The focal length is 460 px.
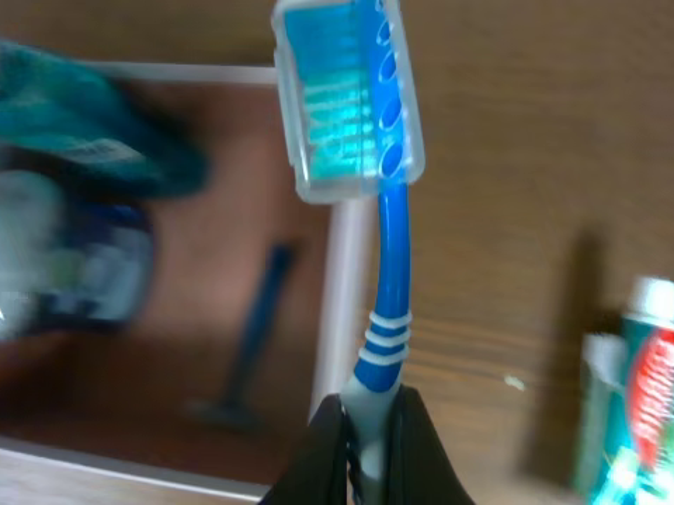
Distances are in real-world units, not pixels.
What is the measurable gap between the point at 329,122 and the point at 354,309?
0.670 feet

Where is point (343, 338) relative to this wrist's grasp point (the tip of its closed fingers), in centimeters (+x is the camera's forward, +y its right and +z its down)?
(11.9, 0.0, 0.6)

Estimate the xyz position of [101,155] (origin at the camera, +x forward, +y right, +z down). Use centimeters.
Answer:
(23.1, -11.8, -4.9)

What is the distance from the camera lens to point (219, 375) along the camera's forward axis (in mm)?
293

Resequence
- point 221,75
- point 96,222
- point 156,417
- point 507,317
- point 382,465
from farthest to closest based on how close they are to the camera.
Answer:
point 156,417, point 507,317, point 96,222, point 221,75, point 382,465

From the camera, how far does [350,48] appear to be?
90 mm

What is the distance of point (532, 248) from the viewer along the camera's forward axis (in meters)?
0.272

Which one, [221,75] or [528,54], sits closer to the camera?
[221,75]

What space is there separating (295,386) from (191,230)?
0.124 meters

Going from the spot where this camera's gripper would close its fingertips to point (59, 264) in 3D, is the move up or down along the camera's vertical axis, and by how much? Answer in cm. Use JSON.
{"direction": "up", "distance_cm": 2.9}

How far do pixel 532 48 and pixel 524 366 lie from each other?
0.201m

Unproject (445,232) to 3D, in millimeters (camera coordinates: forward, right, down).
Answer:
(282, 68, -13)

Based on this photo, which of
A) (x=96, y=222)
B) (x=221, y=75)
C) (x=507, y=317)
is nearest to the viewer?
(x=221, y=75)

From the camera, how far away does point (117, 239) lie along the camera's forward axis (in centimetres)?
26.3

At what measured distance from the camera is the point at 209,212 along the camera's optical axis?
30.8 centimetres

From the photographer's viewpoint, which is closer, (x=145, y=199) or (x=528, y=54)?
(x=528, y=54)

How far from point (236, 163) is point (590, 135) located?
0.227 m

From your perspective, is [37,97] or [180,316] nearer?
[37,97]

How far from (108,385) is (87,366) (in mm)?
20

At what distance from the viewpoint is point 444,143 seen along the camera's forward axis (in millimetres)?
290

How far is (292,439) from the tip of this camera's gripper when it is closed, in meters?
0.203

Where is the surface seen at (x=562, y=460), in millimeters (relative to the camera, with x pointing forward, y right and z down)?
(254, 128, 119)

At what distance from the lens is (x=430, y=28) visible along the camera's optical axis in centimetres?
30.2

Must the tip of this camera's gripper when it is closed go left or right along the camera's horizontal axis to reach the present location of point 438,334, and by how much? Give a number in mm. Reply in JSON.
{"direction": "right", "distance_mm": 59}

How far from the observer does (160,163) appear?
261 mm

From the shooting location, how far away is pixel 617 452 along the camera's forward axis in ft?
0.697

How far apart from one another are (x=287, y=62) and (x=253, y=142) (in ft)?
0.722
